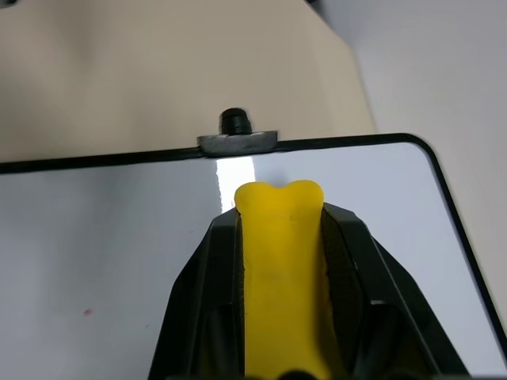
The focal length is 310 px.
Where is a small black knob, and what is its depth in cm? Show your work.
Pixel: (234, 123)
Opposite edges: (220, 121), (249, 121)
Span in pixels = 249 - 220 = 29 px
Actual span ~ 1.1 cm
Distance from the camera = focal length * actual span / span in pixels = 310 * 1.1 / 29 = 11.8 cm
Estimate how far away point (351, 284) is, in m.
0.069
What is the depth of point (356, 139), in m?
0.134
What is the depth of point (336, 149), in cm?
13.2
